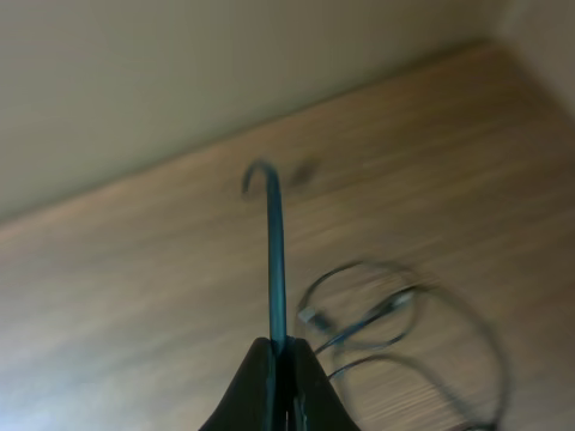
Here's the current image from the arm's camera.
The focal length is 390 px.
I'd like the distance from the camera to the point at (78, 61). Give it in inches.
Approx. 14.2 inches
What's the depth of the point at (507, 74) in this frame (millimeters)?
Approx. 532 millimeters
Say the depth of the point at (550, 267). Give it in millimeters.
Approx. 415 millimeters
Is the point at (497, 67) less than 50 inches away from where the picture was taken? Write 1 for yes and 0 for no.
1
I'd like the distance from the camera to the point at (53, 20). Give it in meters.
Approx. 0.320 meters
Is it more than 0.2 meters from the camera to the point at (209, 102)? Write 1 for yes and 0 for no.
1
